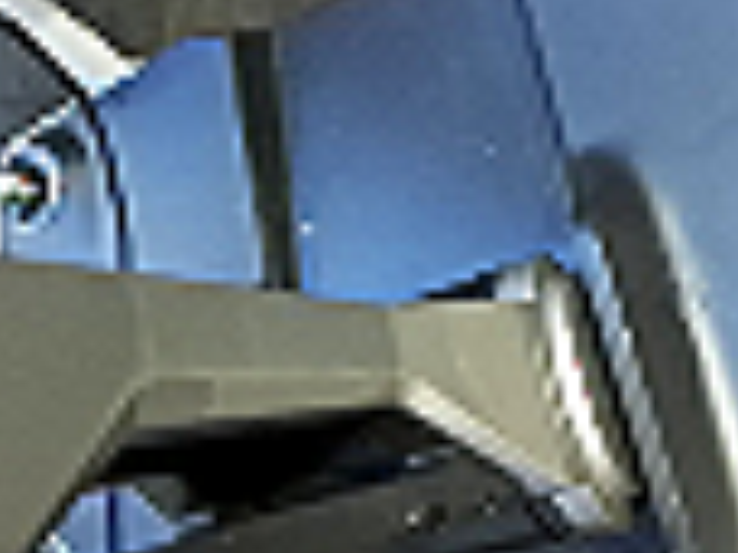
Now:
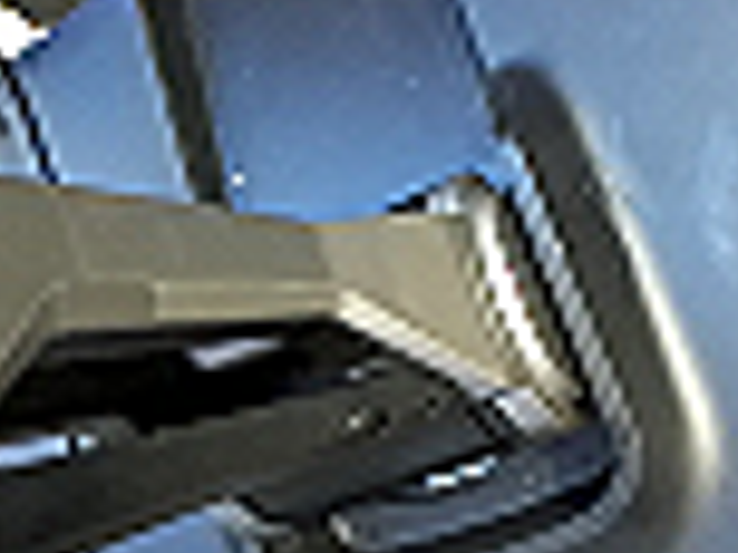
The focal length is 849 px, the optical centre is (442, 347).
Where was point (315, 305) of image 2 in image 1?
[382, 394]
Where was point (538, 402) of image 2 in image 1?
[596, 501]
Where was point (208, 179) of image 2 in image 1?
[276, 222]
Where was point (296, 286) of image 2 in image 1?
[364, 374]
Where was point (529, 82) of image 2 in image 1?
[607, 169]
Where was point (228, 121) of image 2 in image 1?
[304, 172]
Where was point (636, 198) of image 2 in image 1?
[713, 300]
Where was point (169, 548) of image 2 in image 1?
out of view
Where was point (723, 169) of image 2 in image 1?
out of view
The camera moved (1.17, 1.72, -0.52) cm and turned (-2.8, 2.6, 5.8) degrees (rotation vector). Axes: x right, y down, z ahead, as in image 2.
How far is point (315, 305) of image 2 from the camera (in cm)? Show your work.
Same point in image 1: (382, 394)
Lens distortion: small
Without the rotation = (382, 394) rotated by (2.8, -2.6, -5.8) degrees = (346, 360)
Disparity in y = 360 - 305 = 55 px
Pixels from centre = 360 - 347 = 13 px
Depth = (focal length * move down - pixels from centre * move ahead) / disparity = (849 * 1.72 - 13 * (-0.52)) / 55 = (1460.28 - (-6.76)) / 55 = 1467.04 / 55 = 26.7 cm
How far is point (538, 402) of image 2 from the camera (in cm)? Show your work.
Same point in image 1: (596, 501)
Lens distortion: small
Without the rotation = (596, 501) rotated by (2.8, -2.6, -5.8) degrees = (568, 443)
Disparity in y = 443 - 402 = 41 px
Pixels from centre = 443 - 347 = 96 px
Depth = (focal length * move down - pixels from centre * move ahead) / disparity = (849 * 1.72 - 96 * (-0.52)) / 41 = (1460.28 - (-49.92)) / 41 = 1510.2 / 41 = 36.8 cm
